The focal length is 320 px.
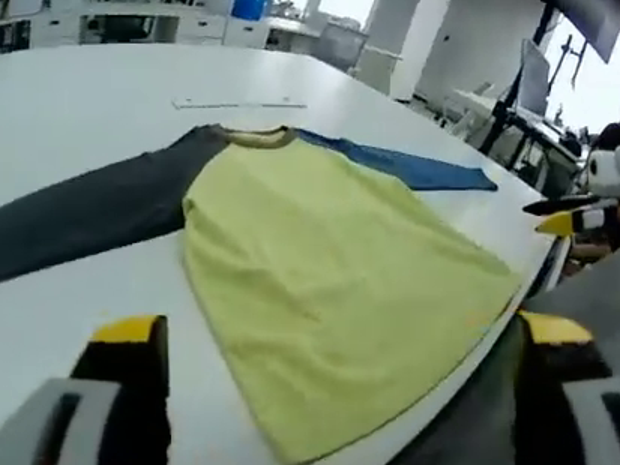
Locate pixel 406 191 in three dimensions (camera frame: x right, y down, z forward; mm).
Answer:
(142, -60, 450)

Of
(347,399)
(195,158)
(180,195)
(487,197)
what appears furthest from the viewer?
(487,197)

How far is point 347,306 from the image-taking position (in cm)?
27.3

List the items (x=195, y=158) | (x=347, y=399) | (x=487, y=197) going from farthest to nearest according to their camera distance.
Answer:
(x=487, y=197)
(x=195, y=158)
(x=347, y=399)

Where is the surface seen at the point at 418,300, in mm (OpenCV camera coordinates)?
(105, 70, 298)

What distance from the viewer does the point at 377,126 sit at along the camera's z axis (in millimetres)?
696

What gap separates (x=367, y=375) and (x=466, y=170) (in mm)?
563

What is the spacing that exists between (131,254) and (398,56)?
4.032 meters

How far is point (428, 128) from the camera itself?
2.721 feet

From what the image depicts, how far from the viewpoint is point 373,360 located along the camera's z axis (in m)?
0.236

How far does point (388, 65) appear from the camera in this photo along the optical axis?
352.3 centimetres

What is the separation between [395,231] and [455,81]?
5109mm

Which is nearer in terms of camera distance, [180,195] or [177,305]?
[177,305]

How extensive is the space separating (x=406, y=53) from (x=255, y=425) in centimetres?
472.0

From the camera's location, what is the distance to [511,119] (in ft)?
2.576

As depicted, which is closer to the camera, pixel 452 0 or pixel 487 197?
pixel 487 197

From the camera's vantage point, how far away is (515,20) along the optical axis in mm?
3258

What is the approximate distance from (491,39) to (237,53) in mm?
4709

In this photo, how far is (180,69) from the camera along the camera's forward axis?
0.675 meters

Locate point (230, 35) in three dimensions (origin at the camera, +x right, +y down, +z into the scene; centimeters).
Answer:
(-68.4, -155.4, 213.2)

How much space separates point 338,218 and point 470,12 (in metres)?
5.462

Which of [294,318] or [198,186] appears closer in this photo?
[294,318]

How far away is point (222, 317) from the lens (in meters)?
0.234
